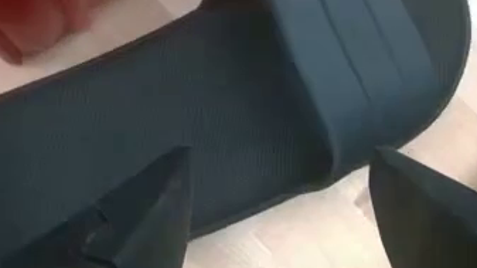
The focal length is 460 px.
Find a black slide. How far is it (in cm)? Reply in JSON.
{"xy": [303, 74], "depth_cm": 19.1}
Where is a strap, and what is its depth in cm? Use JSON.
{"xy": [351, 38], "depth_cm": 20.4}
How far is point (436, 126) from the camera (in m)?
0.268
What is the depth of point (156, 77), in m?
0.207
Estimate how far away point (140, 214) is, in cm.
6.7
